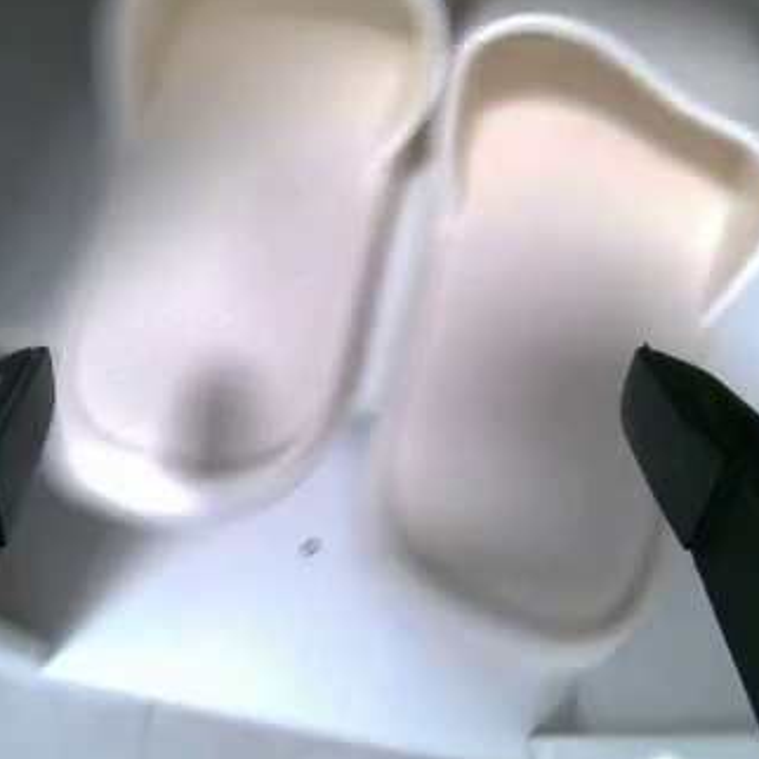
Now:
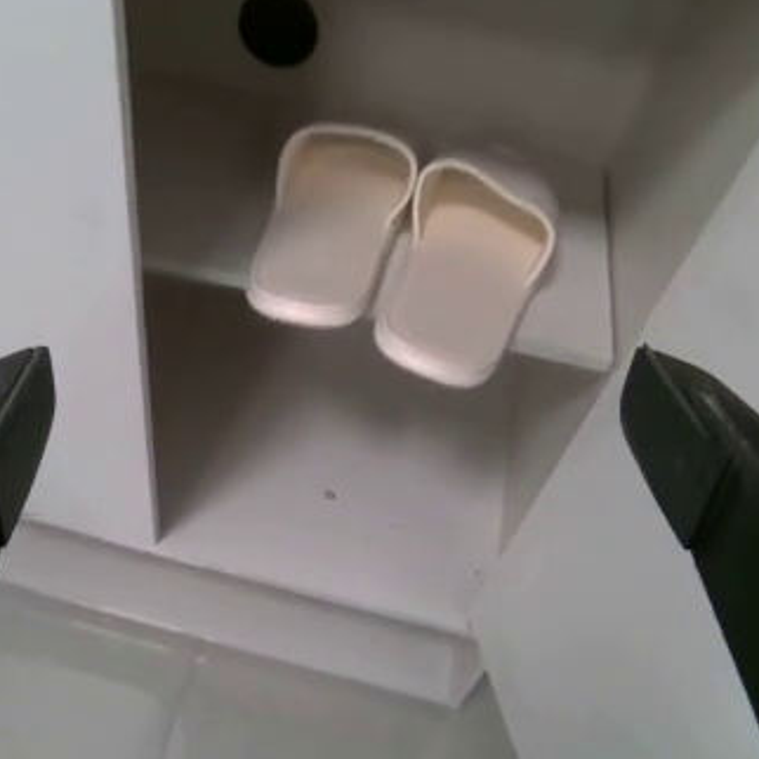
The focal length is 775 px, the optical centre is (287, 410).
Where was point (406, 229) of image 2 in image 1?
[420, 172]
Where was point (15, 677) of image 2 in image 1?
out of view
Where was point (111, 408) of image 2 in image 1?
out of view
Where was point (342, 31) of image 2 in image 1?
out of view
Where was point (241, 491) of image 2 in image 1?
[169, 560]
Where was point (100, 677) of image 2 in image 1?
out of view
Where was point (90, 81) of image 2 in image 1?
out of view
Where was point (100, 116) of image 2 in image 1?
out of view
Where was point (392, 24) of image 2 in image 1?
out of view
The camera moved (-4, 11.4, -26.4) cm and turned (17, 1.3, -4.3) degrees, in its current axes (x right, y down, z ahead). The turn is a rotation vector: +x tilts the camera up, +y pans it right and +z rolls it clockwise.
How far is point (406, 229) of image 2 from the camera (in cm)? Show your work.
Match in image 1: (420, 172)
Lens distortion: small
Without the rotation = (420, 172) rotated by (-17, -1.3, 4.3) degrees = (405, 419)
Disparity in y = 419 - 229 = 190 px
Pixels from centre = 419 - 410 = 9 px
Depth = (focal length × move down - pixels from centre × move ahead) / disparity = (775 × 11.4 - 9 × (-26.4)) / 190 = (8835 - (-237.6)) / 190 = 9072.6 / 190 = 47.8 cm
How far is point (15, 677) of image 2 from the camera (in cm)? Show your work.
Match in image 1: out of view, so can't triangulate
Depth ≈ 65.7 cm
